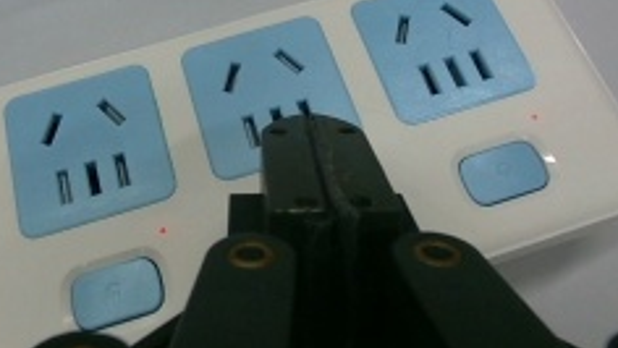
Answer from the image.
Query: From the camera, how far is the blue button @ (116, 289)? Tell me briefly.
Result: Approximately 113 mm.
Query: Judge whether the spot at (608, 48) lies more than 220 mm away from the camera. Return a boolean.
Result: false
Query: Is the spot at (480, 296) set back farther from the camera than the spot at (299, 129)? Return a boolean.
Result: false
